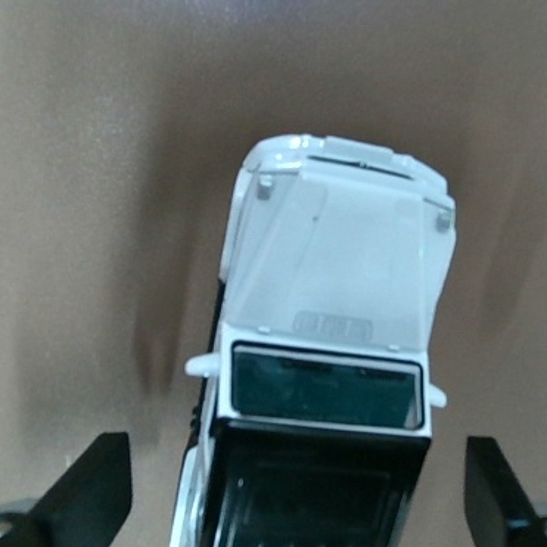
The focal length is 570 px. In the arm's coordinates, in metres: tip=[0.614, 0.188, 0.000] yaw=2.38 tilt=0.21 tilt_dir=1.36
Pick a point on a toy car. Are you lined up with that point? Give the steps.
Toy car: pixel (313, 425)
Spot straight below the gripper: (303, 451)
Offset right in the image ≈ 0.001 m
Offset up in the image ≈ 0.040 m
Image right, in the arm's axes = (cos(yaw), sin(yaw)) = (cos(2.38), sin(2.38)) = (-0.724, 0.690)
Image up, in the arm's axes = (-sin(yaw), cos(yaw)) = (-0.690, -0.724)
Move = offset right × image right + offset up × image up = 0.001 × (-0.724, 0.690) + 0.040 × (-0.690, -0.724) = (-0.028, -0.028) m
New position = tip + move = (0.614, 0.188) + (-0.028, -0.028) = (0.586, 0.160) m
Length of the move = √((-0.028)² + (-0.028)²) = 0.040 m
Lined up (within 0.02 m)? 0.040 ≥ 0.02, so no
